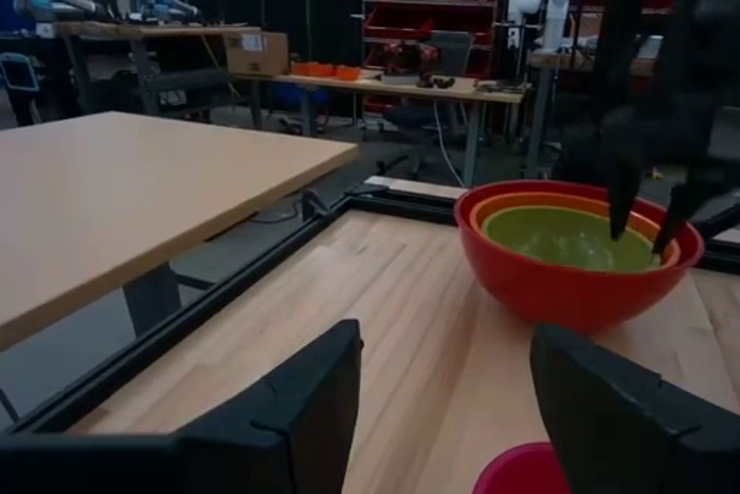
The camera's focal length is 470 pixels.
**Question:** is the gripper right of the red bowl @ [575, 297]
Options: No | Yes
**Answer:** No

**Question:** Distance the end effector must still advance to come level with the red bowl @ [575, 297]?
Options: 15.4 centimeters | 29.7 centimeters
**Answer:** 29.7 centimeters

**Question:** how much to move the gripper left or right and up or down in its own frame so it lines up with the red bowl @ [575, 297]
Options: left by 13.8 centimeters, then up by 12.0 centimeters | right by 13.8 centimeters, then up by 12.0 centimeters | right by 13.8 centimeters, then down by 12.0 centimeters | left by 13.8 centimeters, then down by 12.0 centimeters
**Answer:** right by 13.8 centimeters, then down by 12.0 centimeters

